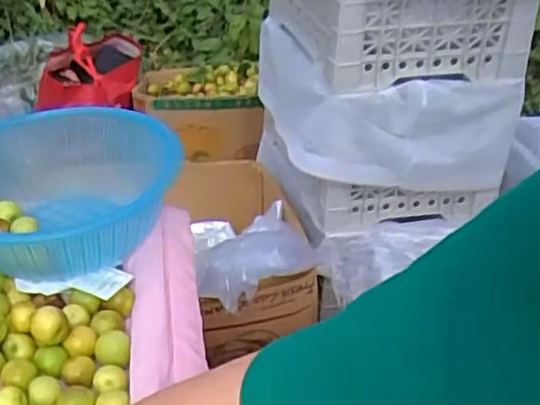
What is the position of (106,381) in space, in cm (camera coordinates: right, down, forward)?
(-14.6, 16.0, 60.6)

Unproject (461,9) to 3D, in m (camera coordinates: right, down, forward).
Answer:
(0.267, -0.272, 1.021)

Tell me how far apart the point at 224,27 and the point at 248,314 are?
1440 millimetres

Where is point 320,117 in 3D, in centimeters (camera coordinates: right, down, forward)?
(7.3, -12.7, 105.1)

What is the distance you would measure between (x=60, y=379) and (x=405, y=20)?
686 mm

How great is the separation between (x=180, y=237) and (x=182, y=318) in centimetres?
14.3

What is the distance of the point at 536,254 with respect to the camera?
0.25m

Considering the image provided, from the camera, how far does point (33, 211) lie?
84.1 cm

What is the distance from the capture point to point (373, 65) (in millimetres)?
1033

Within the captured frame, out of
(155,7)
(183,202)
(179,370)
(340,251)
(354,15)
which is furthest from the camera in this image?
(155,7)

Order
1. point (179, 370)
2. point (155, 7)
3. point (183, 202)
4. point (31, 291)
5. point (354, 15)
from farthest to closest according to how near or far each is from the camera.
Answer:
1. point (155, 7)
2. point (183, 202)
3. point (354, 15)
4. point (31, 291)
5. point (179, 370)

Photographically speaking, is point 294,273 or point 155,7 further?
point 155,7

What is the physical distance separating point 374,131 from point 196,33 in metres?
1.42

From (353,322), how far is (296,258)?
0.73 meters

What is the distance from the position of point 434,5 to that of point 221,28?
1387 mm

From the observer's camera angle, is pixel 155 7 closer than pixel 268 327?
No

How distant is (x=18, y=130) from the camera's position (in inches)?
31.89

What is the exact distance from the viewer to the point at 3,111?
1.98 metres

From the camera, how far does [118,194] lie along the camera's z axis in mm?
844

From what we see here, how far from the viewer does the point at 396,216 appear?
1.18m

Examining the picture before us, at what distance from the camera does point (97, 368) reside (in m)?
0.63

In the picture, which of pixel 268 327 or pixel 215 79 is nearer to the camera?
pixel 268 327

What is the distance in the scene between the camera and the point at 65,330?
24.82 inches
